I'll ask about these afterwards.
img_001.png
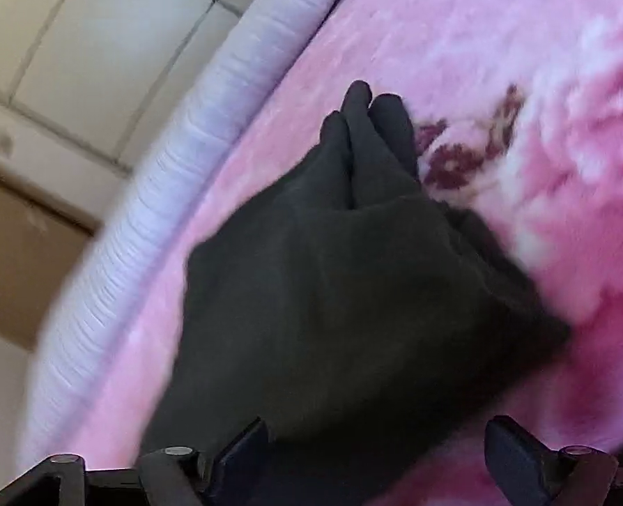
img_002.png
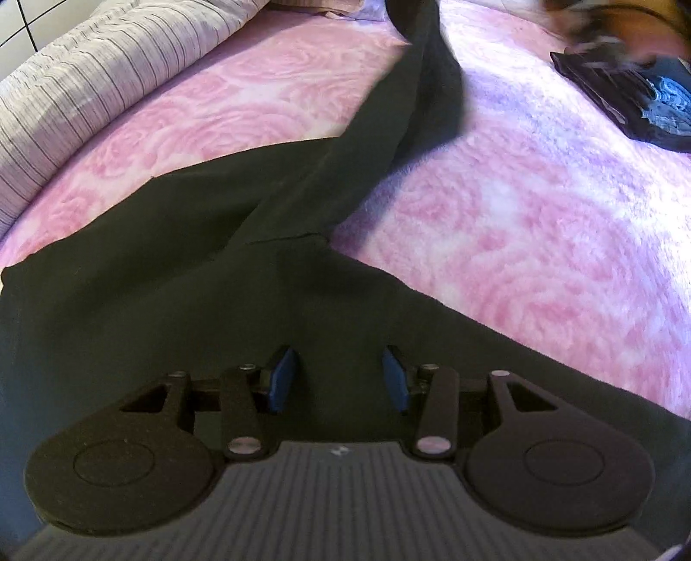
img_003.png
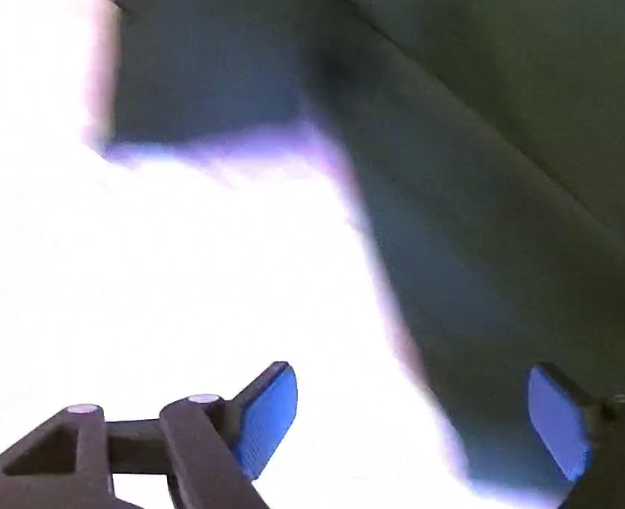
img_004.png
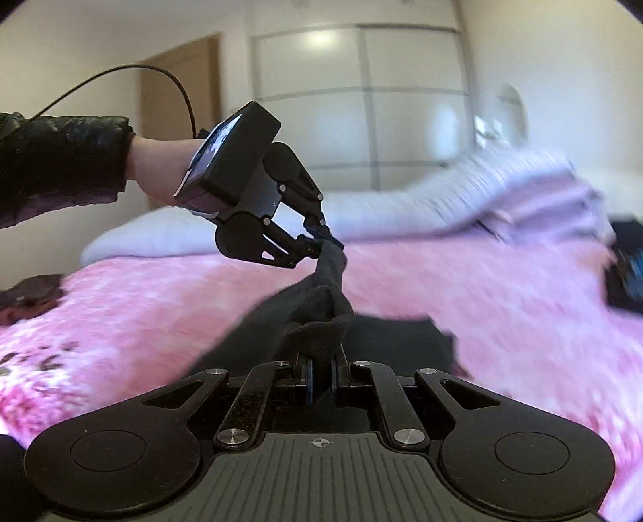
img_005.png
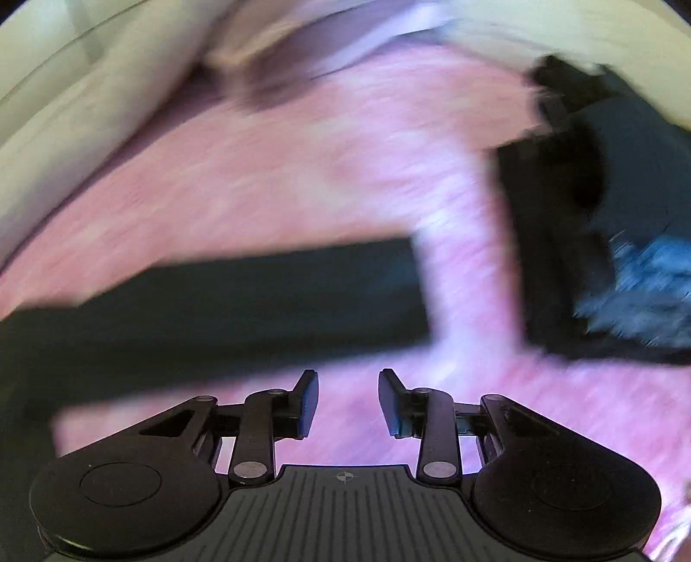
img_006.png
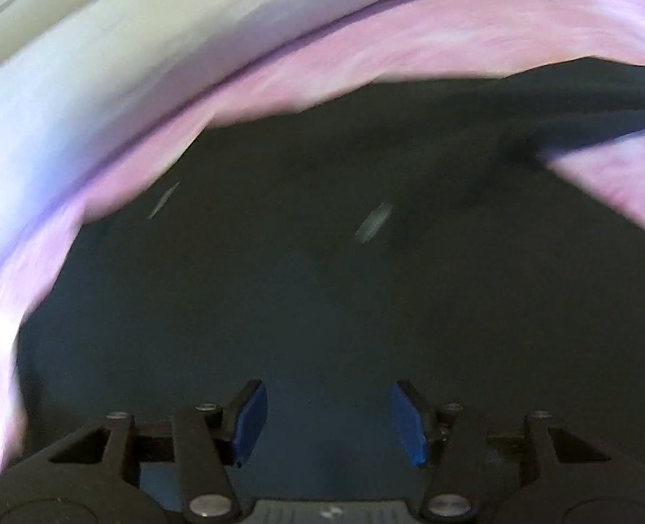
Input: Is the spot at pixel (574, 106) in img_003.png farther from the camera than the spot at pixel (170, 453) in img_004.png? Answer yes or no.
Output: yes
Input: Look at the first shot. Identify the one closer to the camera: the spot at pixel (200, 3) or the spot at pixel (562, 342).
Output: the spot at pixel (562, 342)
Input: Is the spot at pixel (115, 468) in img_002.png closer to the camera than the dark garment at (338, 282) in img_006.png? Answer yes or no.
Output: yes
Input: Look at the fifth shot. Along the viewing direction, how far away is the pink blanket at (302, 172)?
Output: approx. 29.0 cm
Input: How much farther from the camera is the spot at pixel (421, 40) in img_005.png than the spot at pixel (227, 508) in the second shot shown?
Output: 37.5 cm
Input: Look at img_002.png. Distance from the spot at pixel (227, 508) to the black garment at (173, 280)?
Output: approx. 15.4 cm
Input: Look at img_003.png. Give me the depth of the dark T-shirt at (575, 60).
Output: approx. 31.6 cm
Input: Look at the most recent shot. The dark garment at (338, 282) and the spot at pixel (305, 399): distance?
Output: approx. 8.1 cm
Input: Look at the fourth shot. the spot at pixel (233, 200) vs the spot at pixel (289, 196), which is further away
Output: the spot at pixel (289, 196)
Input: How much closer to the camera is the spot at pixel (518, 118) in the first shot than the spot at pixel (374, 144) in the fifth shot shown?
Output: 6.6 cm
